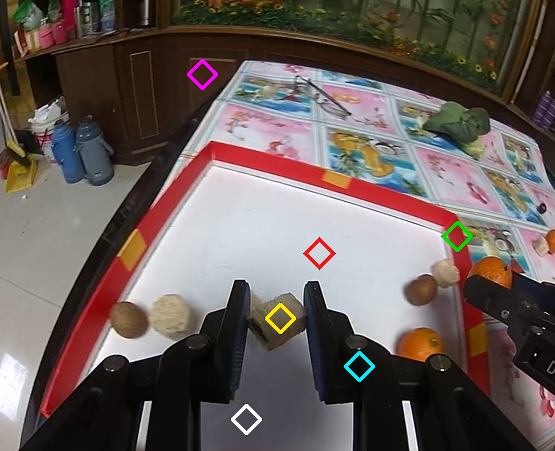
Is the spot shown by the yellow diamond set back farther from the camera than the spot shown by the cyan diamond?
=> Yep.
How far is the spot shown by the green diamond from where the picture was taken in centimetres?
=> 22.6 cm.
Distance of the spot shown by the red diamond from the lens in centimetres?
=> 21.0 cm.
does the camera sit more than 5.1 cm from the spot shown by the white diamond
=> Yep.
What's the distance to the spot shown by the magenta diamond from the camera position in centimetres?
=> 111.7 cm.
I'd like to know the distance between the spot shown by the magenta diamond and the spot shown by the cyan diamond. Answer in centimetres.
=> 132.7 cm.
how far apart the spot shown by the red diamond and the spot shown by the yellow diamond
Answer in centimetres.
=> 10.4 cm.
